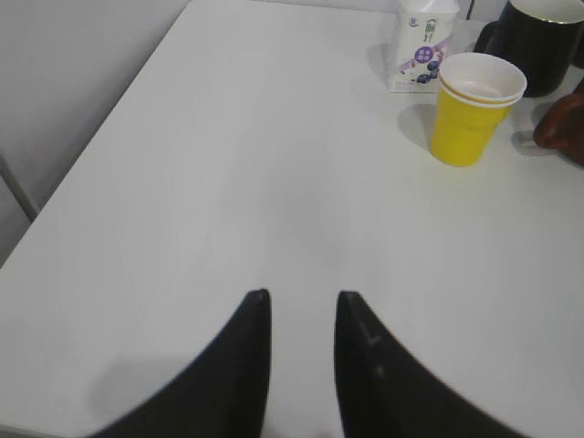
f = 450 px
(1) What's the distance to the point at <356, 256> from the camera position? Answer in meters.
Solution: I'd say 0.353 m.
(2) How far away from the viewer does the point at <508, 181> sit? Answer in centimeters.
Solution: 41.4 cm.
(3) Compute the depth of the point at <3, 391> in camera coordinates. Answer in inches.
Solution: The camera is 11.1 in from the point at <3, 391>.
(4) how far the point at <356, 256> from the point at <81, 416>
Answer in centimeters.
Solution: The distance is about 21.3 cm.
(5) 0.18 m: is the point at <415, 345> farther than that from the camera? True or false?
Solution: true
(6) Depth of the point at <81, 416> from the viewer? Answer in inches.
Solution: The depth is 10.8 in.
